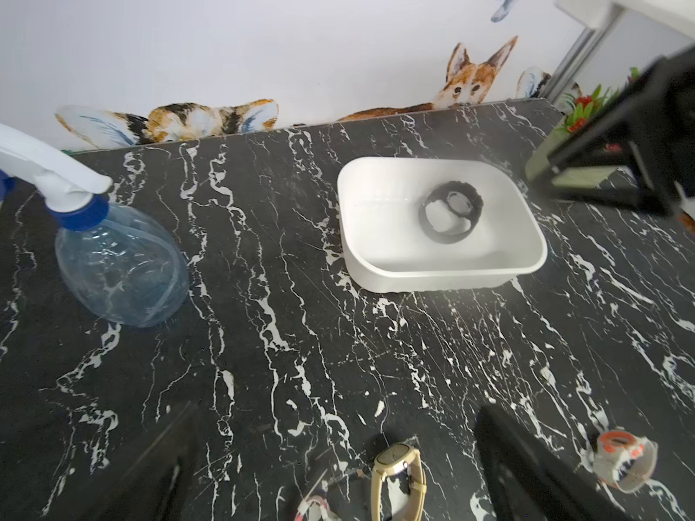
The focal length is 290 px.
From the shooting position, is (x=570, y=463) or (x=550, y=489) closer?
(x=550, y=489)

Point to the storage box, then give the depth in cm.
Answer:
[442, 275], 30.6 cm

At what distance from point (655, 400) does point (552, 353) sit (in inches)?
4.63

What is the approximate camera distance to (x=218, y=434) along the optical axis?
25.8 cm

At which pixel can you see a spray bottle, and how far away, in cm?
(120, 267), 22.2 cm

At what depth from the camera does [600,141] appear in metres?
0.205

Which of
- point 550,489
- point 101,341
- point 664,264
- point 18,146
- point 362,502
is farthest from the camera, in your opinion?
point 664,264

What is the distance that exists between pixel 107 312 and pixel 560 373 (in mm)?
462

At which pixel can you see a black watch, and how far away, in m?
(445, 235), 0.386 m

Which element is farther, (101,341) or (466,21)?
(466,21)

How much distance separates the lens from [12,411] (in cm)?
24.0

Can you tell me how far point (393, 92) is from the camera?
0.530 metres

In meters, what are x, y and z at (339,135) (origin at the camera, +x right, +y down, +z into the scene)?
(-0.014, -0.196, 0.480)

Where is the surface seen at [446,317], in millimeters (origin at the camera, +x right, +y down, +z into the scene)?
(116, 63, 350)

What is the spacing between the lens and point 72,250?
206 millimetres

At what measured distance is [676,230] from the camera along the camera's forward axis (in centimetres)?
50.0

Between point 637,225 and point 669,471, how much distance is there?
0.343 metres

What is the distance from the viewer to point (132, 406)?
0.841 feet

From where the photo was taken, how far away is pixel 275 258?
13.80 inches

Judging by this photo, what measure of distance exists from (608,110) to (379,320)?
0.825 ft
